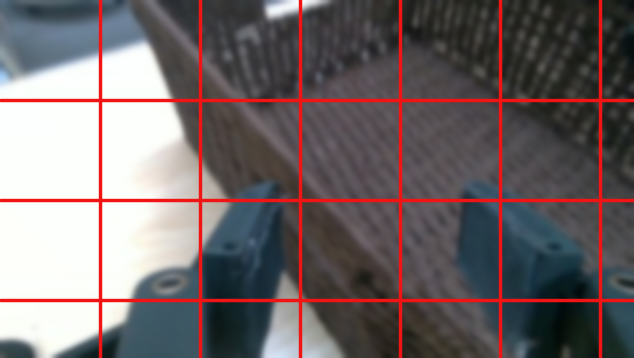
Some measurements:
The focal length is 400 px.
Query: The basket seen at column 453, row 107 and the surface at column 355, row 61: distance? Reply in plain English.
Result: 10.3 cm
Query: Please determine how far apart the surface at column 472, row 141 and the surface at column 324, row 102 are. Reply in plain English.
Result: Looks like 12.5 cm.
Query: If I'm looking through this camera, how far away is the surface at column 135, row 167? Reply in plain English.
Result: That's 30.6 cm.
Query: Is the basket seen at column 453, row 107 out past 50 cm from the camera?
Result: no
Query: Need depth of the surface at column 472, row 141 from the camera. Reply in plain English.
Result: Estimated at 31.3 cm.
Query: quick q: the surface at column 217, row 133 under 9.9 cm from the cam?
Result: no
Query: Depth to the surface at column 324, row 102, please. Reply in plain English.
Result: 34.5 cm.
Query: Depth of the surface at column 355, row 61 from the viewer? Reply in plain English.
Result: That's 38.2 cm.
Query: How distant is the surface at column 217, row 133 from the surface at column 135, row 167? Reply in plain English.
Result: About 11.9 cm, straight-line.
